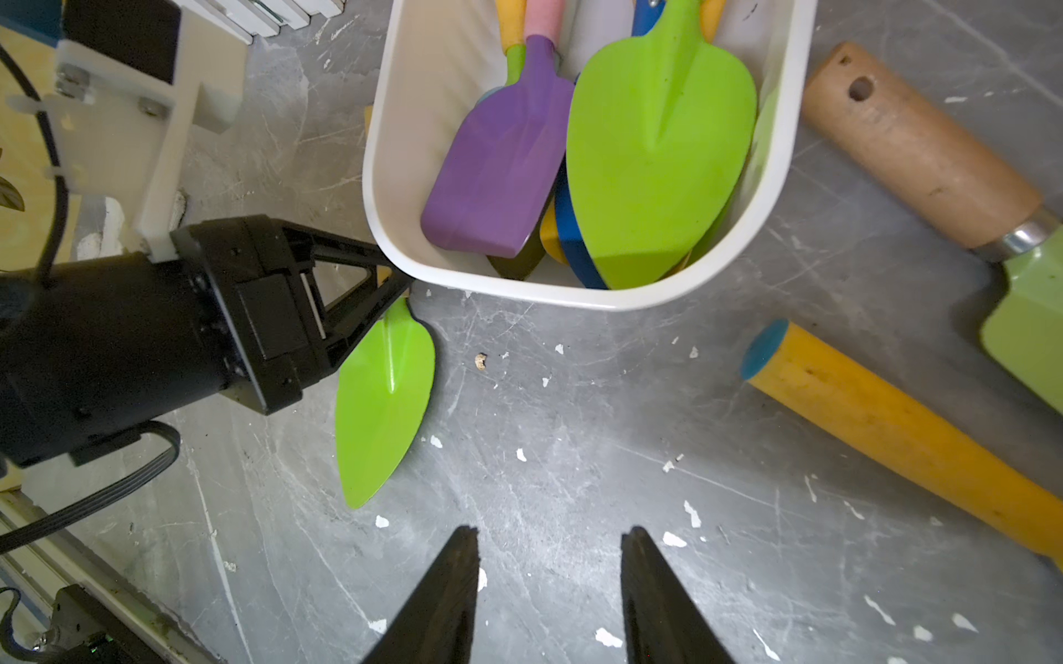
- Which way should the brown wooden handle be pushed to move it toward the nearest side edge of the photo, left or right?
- Right.
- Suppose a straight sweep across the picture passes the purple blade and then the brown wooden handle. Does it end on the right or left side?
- Right.
